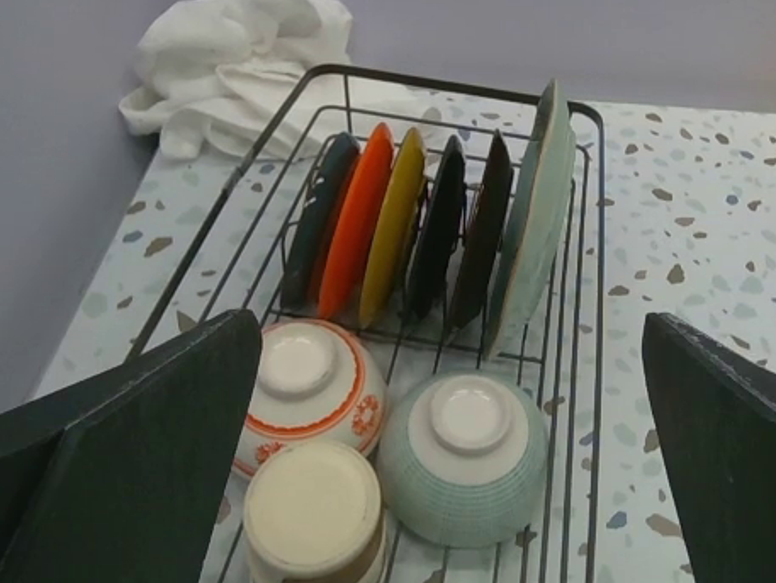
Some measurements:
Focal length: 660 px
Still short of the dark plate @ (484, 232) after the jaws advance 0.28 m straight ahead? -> No.
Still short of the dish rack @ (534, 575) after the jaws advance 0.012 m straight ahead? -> Yes.
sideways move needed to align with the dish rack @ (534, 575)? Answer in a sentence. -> To line the gripper up with the dish rack @ (534, 575), it needs to move 37 mm right.
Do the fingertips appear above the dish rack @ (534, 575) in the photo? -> Yes.
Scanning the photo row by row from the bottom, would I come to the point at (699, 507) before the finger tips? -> Yes.
